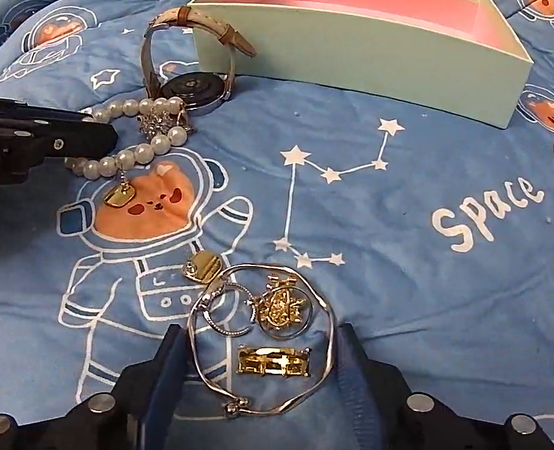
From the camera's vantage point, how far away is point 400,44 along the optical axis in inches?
6.73

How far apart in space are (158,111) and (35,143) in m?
0.077

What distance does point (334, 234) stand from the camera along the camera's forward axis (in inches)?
5.57

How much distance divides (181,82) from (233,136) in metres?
0.061

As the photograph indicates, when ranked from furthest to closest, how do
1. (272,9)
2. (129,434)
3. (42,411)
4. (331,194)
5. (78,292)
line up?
(272,9)
(331,194)
(78,292)
(42,411)
(129,434)

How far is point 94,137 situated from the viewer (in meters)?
0.155

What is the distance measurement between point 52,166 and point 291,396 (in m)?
0.159

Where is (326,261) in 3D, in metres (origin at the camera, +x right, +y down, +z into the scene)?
(0.018, 0.013, 0.134)

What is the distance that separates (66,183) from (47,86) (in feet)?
0.365

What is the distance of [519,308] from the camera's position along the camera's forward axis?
0.120 meters

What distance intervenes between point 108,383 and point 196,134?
12.5 centimetres

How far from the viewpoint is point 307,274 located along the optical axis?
131 millimetres

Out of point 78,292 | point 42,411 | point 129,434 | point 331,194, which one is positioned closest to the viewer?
point 129,434

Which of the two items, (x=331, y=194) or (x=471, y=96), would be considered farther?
(x=471, y=96)

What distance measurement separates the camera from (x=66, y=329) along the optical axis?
0.110 metres

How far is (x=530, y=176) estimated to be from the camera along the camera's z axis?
6.37 inches

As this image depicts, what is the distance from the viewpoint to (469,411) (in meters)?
0.099

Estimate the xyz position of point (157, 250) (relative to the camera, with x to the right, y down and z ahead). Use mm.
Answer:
(-46, 10, 135)

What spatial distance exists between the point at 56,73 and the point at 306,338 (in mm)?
249

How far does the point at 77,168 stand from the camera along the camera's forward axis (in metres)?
0.159

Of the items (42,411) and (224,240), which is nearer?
(42,411)

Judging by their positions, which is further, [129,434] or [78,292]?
[78,292]

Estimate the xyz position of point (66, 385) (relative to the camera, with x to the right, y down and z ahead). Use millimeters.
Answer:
(-69, 52, 98)
